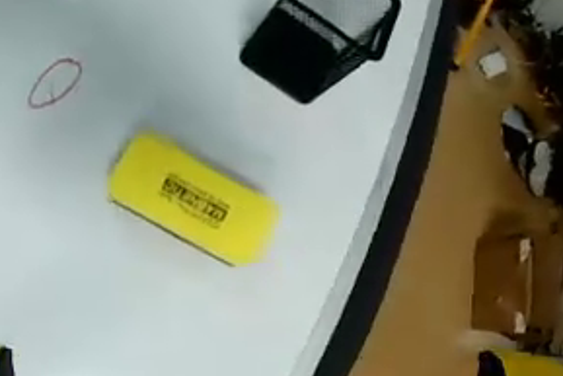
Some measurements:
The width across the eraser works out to 0.05 m.
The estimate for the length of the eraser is 0.11 m.
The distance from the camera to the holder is 0.24 m.
